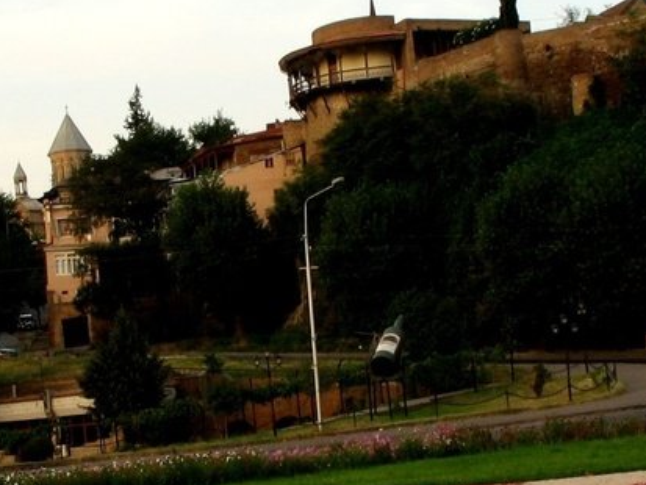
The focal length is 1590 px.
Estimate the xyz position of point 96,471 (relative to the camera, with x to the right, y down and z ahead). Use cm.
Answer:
(-418, 422, 2901)

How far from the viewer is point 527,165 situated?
70.1 metres

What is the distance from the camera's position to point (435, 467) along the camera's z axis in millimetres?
26414

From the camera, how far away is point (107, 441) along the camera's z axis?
5559 centimetres

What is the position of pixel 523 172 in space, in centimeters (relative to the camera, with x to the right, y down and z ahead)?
(836, -290, 6724)

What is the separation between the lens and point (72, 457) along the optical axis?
4370 cm

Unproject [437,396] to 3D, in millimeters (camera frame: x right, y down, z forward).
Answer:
(3451, 4677, 48299)

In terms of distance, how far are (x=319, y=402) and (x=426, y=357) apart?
726cm

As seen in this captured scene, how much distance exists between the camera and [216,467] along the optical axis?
2884 centimetres

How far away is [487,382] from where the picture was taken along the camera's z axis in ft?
174

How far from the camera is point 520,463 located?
24761 millimetres

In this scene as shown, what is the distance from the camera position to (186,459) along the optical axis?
29.8 meters

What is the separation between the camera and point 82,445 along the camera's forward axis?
196ft
